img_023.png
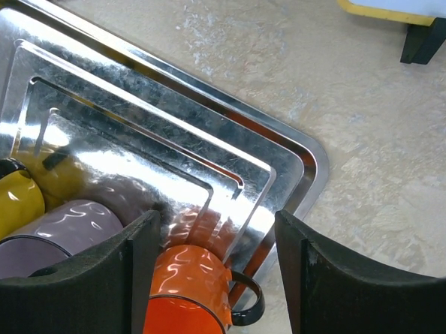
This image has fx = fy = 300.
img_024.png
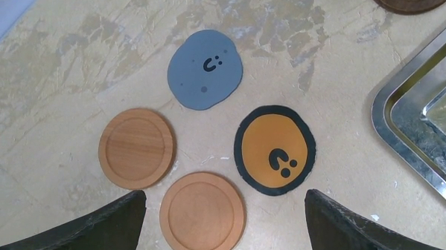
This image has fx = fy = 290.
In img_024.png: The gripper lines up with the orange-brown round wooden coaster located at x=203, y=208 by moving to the left.
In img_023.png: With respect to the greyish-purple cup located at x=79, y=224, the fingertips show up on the right side of the frame.
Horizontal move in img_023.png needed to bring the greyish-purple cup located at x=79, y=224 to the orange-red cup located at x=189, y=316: right.
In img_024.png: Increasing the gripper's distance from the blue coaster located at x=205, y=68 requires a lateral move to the right.
